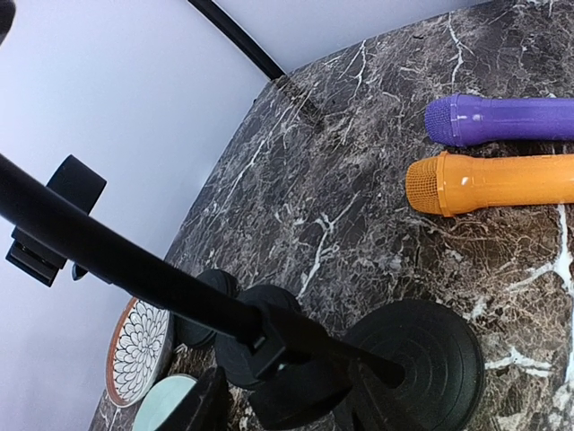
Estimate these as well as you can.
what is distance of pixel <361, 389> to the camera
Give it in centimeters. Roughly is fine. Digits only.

7

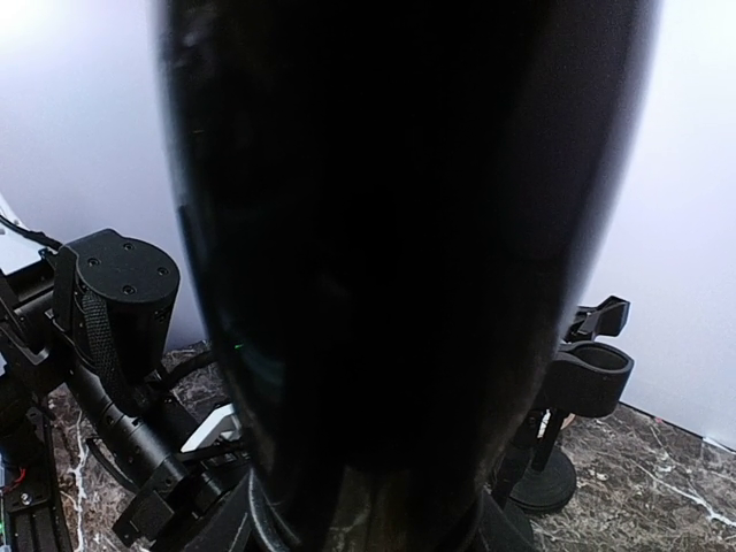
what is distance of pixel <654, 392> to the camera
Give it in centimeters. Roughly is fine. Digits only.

48

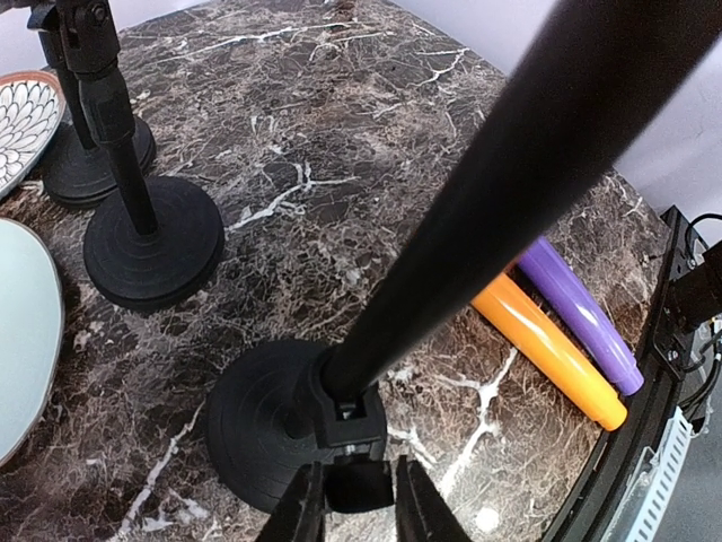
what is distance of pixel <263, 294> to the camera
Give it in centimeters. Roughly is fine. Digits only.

26

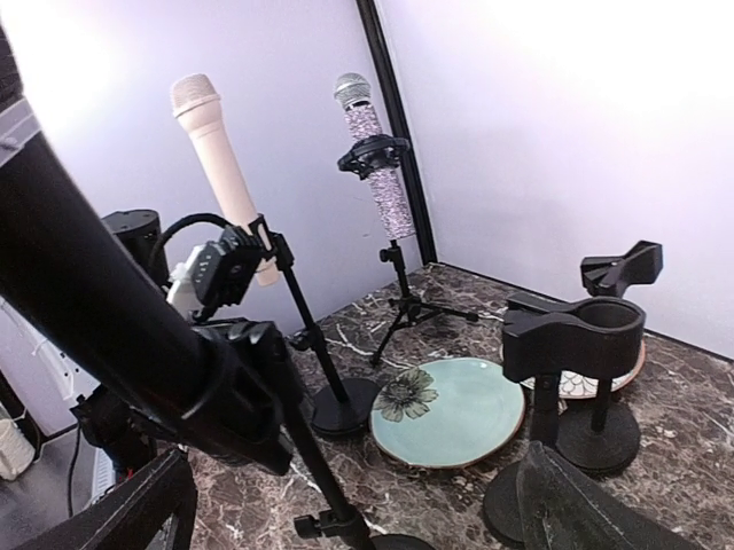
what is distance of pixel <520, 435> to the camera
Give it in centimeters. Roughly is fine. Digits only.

41

